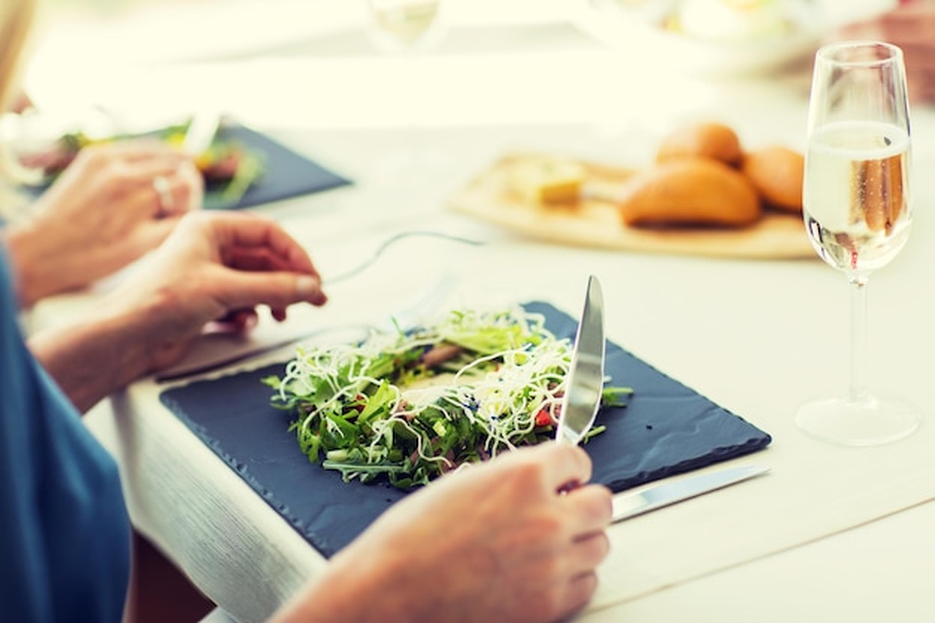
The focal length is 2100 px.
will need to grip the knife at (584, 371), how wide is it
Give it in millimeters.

18 millimeters

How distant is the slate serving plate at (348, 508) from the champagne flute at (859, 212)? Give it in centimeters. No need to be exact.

31 centimeters

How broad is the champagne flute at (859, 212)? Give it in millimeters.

55 millimeters

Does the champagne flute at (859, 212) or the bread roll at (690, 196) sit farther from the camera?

the bread roll

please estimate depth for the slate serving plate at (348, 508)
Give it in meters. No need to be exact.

1.07 meters

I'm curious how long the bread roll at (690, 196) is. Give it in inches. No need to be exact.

4 inches

